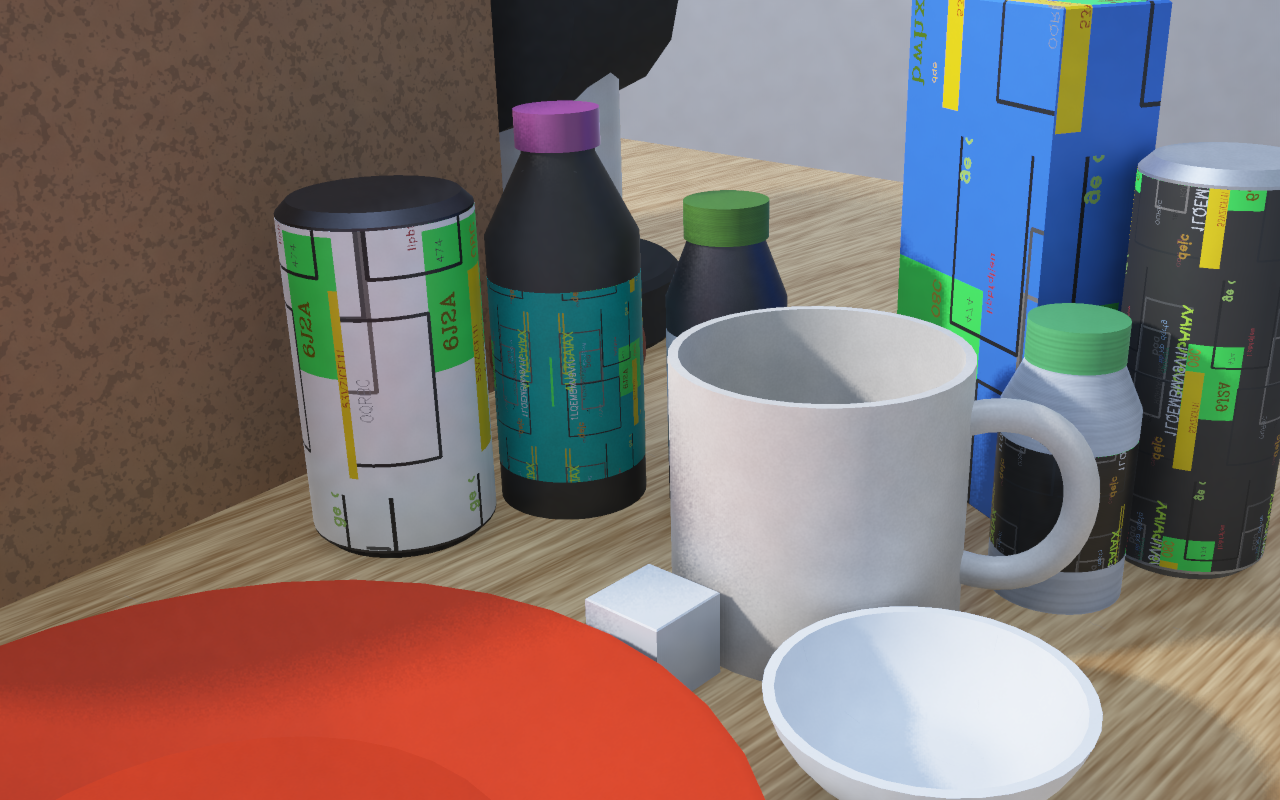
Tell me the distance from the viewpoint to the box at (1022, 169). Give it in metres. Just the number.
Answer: 0.420
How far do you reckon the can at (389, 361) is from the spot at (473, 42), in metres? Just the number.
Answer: 0.186
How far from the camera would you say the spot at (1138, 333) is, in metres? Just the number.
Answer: 0.410
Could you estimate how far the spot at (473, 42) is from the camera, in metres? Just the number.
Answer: 0.548
